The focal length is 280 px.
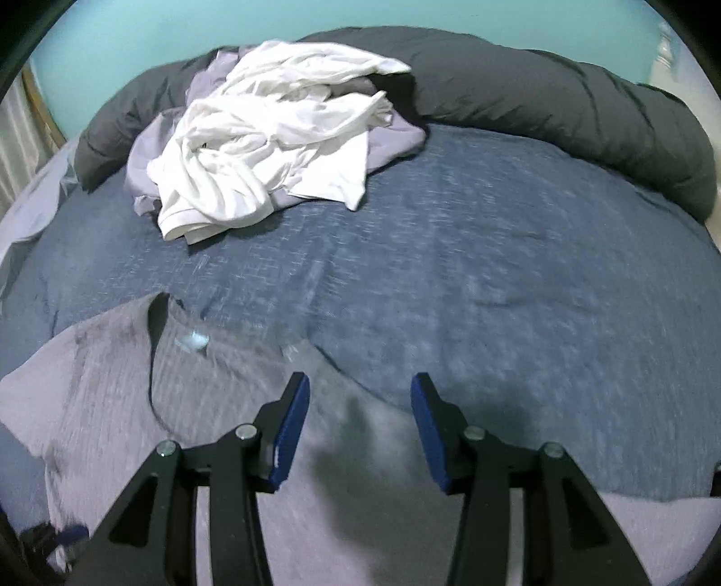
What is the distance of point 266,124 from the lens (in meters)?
0.28

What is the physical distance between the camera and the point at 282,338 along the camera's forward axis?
0.20 metres

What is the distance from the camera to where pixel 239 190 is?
25.3 cm

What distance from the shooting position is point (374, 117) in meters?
0.33

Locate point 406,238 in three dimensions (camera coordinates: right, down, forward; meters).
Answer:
(0.044, -0.066, 0.254)

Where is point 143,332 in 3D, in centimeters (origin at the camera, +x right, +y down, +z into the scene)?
(-20.8, 2.3, 20.8)

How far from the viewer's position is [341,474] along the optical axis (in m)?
0.15

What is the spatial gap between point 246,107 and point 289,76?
3.87 inches

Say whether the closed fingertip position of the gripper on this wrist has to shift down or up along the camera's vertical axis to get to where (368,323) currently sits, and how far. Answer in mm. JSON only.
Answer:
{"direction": "up", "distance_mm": 25}

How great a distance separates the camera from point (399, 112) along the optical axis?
349 mm

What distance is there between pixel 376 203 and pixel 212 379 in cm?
23.1

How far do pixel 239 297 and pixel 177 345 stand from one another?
71mm

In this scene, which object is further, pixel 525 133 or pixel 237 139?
pixel 525 133

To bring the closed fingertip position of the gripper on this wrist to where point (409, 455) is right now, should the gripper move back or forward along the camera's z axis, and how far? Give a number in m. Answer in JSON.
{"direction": "forward", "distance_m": 0.024}

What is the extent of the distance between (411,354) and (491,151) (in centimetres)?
33.7

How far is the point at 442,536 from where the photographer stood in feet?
0.39

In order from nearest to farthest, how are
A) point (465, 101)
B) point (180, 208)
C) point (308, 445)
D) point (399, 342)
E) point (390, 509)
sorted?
point (390, 509)
point (308, 445)
point (399, 342)
point (180, 208)
point (465, 101)

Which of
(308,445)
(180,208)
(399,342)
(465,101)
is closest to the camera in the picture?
(308,445)

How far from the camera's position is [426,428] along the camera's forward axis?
0.09 meters

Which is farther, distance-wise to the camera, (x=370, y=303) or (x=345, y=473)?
(x=370, y=303)

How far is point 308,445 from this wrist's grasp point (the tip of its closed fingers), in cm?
6.3

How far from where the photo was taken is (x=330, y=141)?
1.031 ft

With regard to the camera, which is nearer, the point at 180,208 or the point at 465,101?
the point at 180,208

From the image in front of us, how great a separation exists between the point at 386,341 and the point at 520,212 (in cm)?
21.9

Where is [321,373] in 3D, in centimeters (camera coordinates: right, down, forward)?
(-2.5, 4.2, 17.8)

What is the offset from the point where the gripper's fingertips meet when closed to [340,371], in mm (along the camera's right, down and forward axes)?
(-14, 7, 58)

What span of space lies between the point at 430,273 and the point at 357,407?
0.13 m
